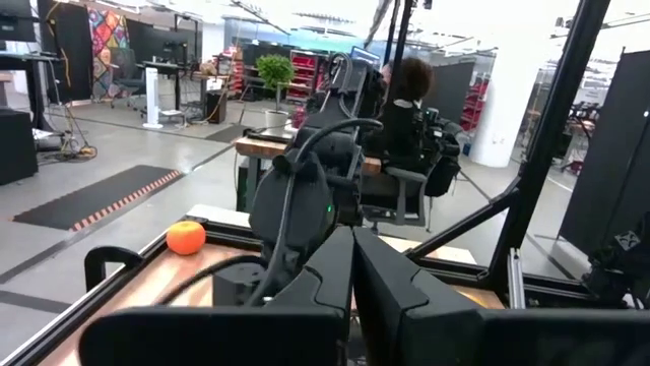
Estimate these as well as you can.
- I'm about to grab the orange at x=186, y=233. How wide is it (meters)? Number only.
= 0.076
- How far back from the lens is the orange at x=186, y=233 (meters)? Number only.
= 0.682
